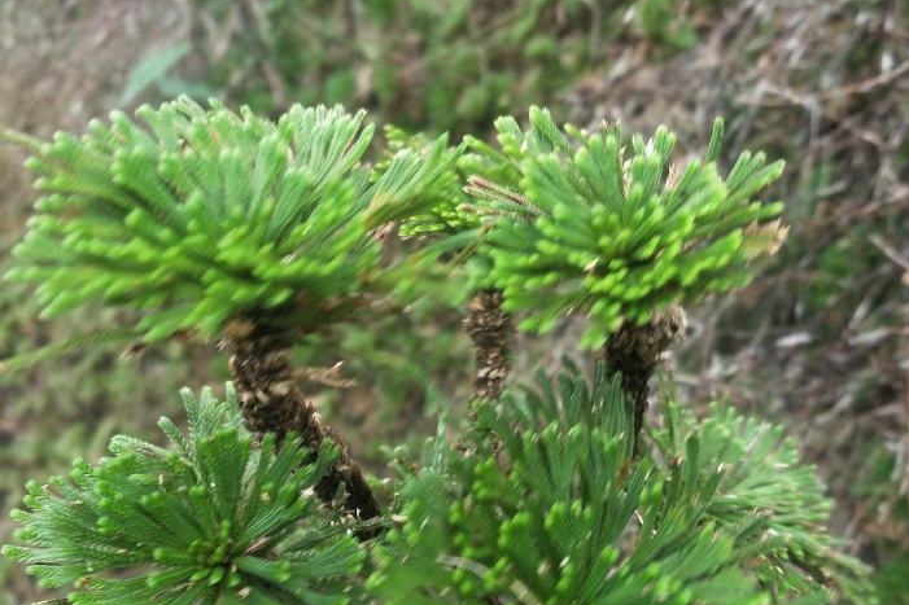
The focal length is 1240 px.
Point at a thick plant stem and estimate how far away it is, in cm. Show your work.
Pixel: (293, 416)
Edges: (231, 336), (372, 518)
Apparent size = sqrt((372 - 231)^2 + (518 - 336)^2) = 230 px
Real size ≈ 6.3 cm
Distance from the camera = focal length * real size / apparent size = 1240 * 6.3 / 230 = 34.0 cm
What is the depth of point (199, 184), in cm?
30.0
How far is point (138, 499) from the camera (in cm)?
32.5
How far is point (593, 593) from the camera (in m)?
0.32
